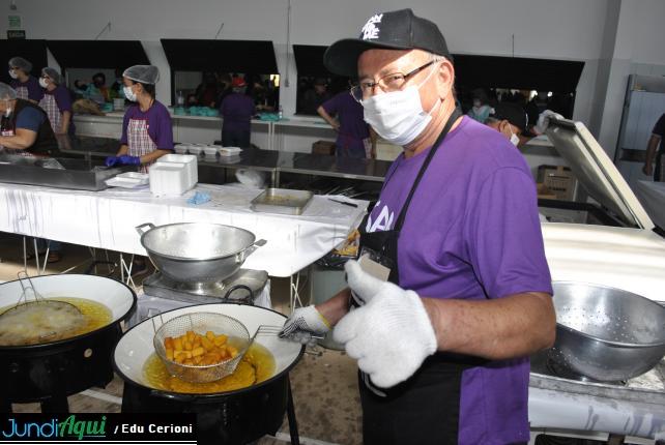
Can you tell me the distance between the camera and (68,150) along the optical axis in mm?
5230

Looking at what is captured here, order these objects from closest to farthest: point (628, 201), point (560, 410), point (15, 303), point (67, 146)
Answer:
point (560, 410) < point (15, 303) < point (628, 201) < point (67, 146)

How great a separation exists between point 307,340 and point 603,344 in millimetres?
804

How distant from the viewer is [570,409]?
52.9 inches

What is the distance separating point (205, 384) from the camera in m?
1.26

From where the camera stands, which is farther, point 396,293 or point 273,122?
point 273,122

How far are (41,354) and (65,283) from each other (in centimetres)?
50

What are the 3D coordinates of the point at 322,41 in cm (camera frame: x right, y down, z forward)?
(-16, -289, 757)

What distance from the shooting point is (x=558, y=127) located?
2.05 m

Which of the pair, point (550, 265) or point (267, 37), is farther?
point (267, 37)

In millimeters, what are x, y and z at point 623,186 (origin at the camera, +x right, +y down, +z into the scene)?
(1181, -145, 1924)

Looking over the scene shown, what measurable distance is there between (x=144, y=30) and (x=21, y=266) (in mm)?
5651

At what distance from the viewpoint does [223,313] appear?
1.60 m

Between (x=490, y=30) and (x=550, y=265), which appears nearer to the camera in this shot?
(x=550, y=265)

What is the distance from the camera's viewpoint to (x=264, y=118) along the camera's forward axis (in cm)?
755

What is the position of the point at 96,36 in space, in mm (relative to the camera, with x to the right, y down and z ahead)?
(-4262, -3362, 8562)

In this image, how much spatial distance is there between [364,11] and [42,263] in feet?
18.7

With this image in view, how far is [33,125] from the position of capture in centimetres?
378

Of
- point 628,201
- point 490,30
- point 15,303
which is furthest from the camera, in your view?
point 490,30

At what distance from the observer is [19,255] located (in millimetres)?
4379

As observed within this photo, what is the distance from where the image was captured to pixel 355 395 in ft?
8.63

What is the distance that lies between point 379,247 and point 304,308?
404 millimetres

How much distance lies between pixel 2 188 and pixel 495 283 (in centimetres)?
338
